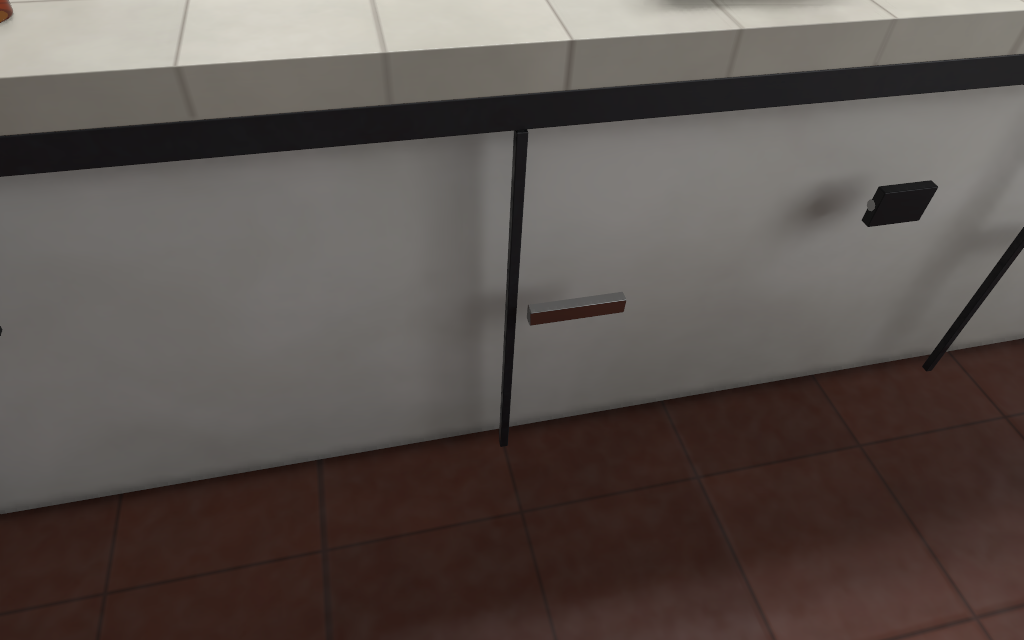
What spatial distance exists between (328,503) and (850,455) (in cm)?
110.2

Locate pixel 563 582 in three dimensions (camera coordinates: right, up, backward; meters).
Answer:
(0.095, -0.484, -1.284)

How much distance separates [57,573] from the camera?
125.7 centimetres

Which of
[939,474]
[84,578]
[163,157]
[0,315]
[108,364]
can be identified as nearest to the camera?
[163,157]

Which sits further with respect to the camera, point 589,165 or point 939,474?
point 939,474

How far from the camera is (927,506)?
4.674ft

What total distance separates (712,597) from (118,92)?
121.1cm

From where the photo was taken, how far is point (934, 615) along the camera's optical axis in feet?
4.167

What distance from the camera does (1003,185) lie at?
1.318 metres

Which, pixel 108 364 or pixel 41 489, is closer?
pixel 108 364

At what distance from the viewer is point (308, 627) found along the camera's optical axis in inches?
47.65

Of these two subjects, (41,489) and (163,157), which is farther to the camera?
(41,489)

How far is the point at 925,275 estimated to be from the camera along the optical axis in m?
1.470

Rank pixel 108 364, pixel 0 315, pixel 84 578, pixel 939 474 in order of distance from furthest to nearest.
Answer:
1. pixel 939 474
2. pixel 84 578
3. pixel 108 364
4. pixel 0 315

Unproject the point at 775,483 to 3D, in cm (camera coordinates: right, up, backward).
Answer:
(54.7, -34.0, -144.7)

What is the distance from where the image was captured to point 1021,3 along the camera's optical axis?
0.956 meters

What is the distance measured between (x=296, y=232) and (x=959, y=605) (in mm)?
1342

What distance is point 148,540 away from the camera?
4.287 feet

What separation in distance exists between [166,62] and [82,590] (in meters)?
0.986

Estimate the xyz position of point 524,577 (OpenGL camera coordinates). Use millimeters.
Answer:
(23, -476, -1287)

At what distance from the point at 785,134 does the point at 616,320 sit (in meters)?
0.443

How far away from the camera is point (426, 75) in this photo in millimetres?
810

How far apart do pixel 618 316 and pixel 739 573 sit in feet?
1.749
